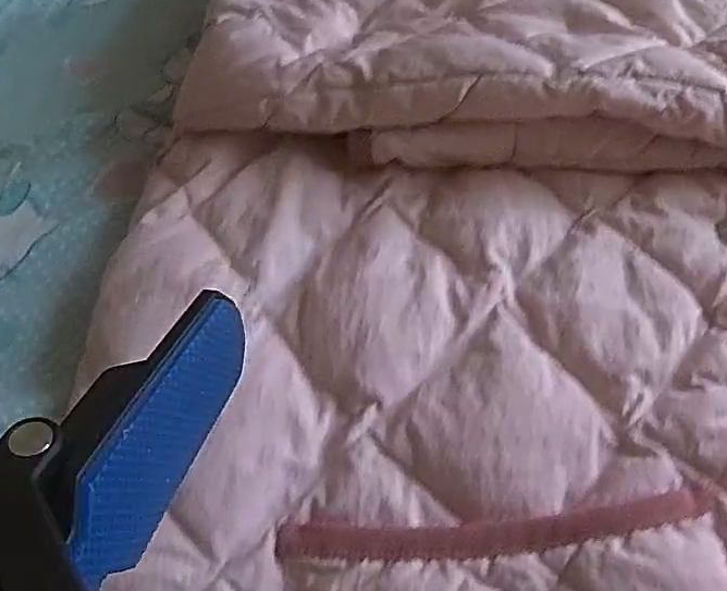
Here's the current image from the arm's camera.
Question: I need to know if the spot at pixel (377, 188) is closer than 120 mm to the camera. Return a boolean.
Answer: False

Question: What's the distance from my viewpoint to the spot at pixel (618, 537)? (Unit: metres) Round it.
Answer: Around 0.20 m.

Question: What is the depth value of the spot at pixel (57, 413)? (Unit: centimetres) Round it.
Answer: The depth is 25 cm.

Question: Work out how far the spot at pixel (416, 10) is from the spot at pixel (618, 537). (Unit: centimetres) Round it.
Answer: Looks like 26 cm.

